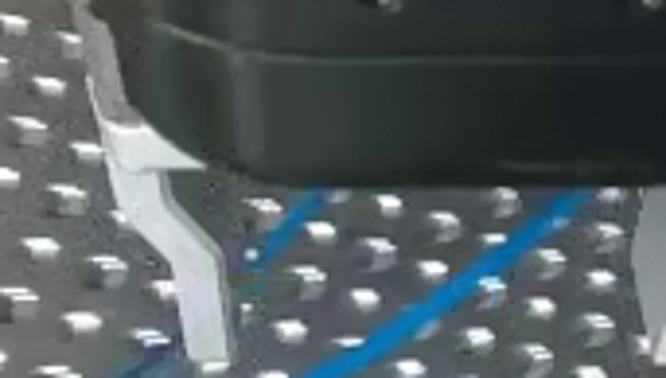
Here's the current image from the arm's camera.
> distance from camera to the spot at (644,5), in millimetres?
79 millimeters
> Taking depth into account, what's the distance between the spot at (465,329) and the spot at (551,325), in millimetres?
23 millimeters
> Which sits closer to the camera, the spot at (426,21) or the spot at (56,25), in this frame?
The spot at (426,21)
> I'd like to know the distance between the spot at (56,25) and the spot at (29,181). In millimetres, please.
47 millimeters
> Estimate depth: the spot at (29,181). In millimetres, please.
262 millimeters
